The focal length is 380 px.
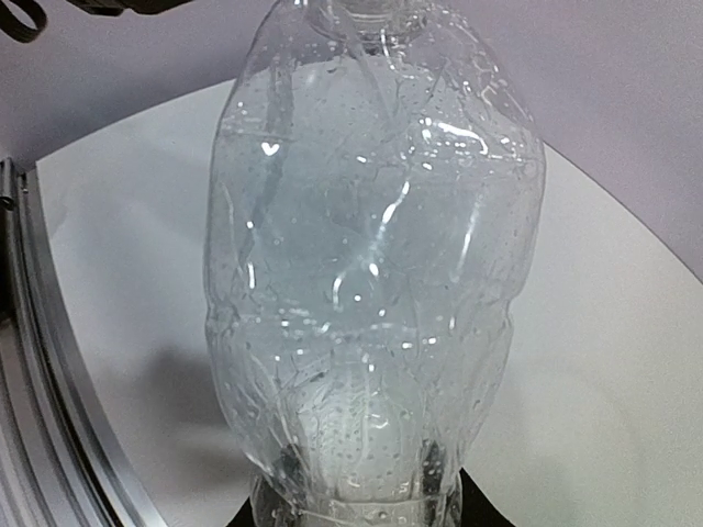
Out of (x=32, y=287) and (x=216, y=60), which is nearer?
(x=32, y=287)

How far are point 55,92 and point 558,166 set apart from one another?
0.764 m

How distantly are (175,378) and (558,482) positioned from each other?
32.2 cm

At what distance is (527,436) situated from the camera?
0.262 m

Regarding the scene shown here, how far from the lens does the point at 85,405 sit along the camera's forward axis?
9.70 inches

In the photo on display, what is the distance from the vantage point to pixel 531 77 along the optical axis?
51.2 cm

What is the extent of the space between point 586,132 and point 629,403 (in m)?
0.417

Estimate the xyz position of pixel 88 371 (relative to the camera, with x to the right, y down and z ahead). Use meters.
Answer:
(-0.219, 0.092, 0.264)

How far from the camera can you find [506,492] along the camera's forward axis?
233mm

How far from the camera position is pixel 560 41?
0.437 meters

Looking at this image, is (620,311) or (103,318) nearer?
(103,318)

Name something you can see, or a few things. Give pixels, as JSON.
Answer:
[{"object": "bottle", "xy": [374, 253]}]

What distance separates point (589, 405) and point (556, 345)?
0.222 feet

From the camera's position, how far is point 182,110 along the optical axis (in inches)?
19.85

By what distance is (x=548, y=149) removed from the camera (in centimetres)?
52.4

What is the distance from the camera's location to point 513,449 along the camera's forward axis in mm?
255

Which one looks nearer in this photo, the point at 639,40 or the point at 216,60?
the point at 639,40

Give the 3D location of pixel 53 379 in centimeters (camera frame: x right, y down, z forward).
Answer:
(-25.5, 10.1, 25.4)
